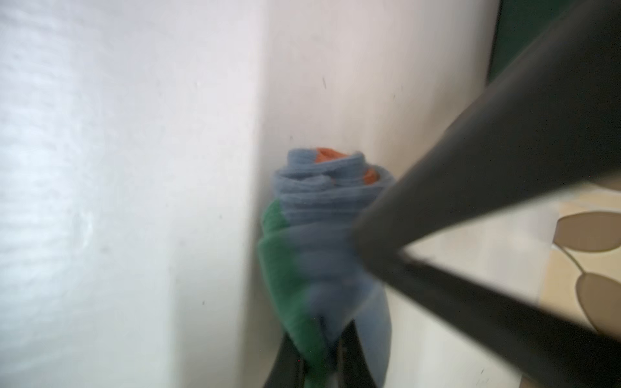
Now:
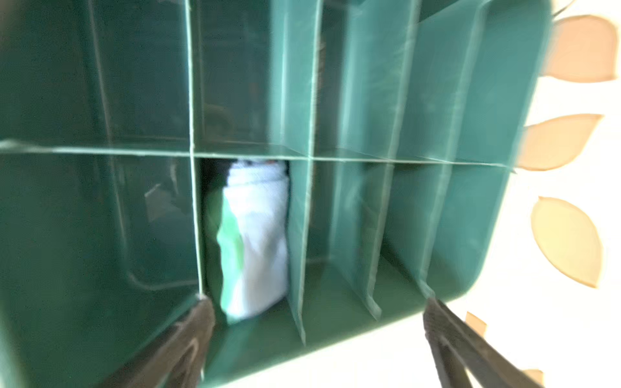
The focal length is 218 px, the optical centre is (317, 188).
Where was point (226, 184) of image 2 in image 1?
moved
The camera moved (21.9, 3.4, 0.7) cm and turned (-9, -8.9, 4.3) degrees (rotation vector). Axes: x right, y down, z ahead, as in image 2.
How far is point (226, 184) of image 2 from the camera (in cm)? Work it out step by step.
Same point in image 1: it moved, so can't triangulate
Depth by eye ≈ 13.1 cm
